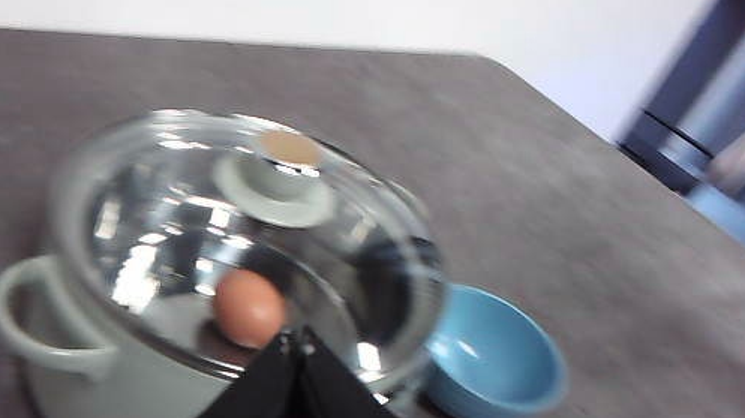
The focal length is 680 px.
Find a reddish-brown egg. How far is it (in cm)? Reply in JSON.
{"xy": [251, 306], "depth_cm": 44.3}
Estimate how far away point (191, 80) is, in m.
0.800
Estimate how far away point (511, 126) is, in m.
0.987
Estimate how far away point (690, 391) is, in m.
0.627
